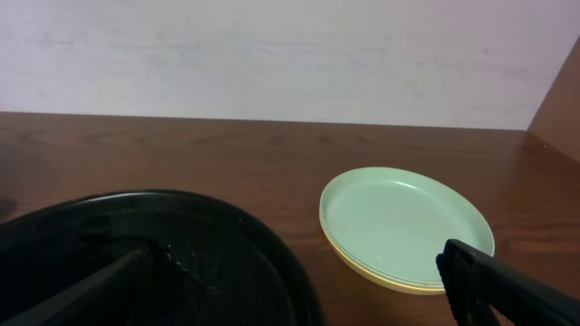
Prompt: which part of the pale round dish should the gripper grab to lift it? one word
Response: rim

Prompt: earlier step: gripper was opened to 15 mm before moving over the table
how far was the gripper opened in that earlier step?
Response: 15 mm

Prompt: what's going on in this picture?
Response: a pale greenish round dish and a big black round item sit on a dark brown wooden surface in front of a white wall, with dark gripper parts at the edge.

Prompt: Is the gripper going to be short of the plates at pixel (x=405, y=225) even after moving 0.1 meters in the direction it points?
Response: yes

